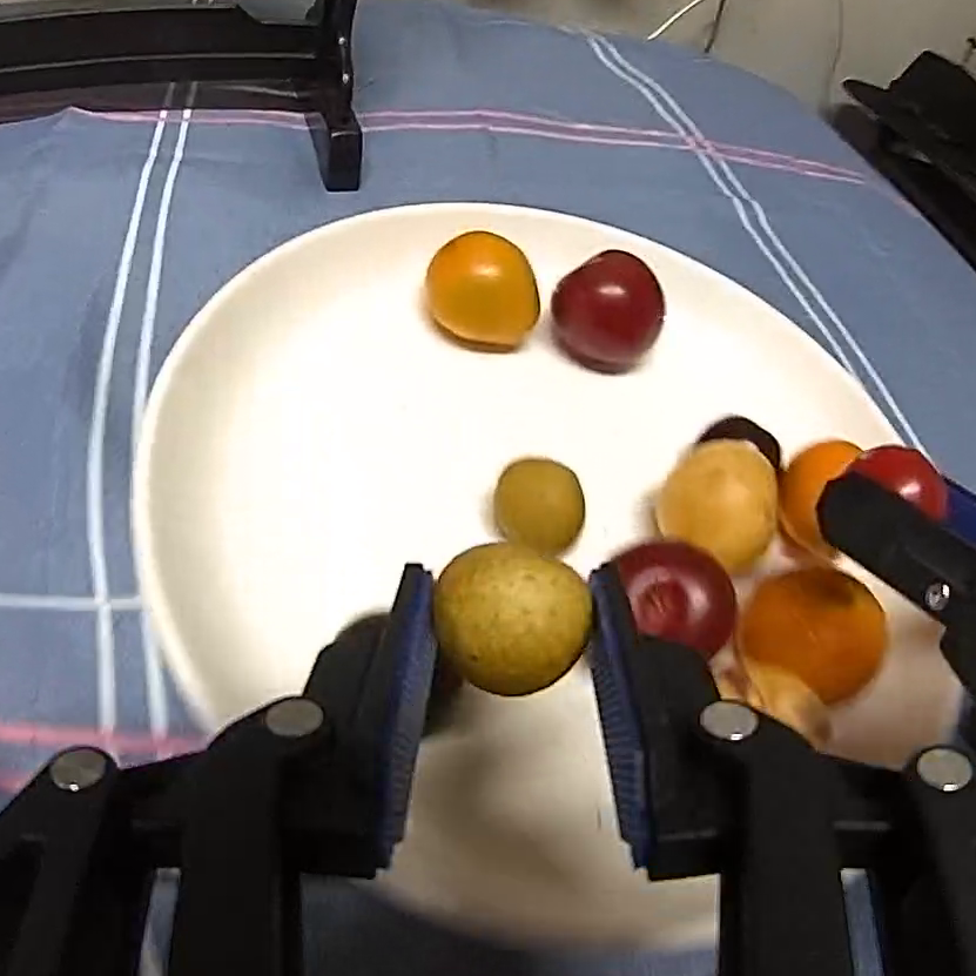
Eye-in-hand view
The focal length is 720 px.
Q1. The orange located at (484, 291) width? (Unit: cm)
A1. 3.9cm

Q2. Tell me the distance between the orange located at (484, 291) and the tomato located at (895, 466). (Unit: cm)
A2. Roughly 14.3cm in a straight line.

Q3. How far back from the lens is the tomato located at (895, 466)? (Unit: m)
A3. Estimated at 0.153m.

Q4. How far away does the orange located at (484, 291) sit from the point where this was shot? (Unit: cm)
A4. Maybe 24.1cm.

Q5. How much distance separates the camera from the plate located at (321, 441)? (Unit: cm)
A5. It's roughly 21.1cm from the lens.

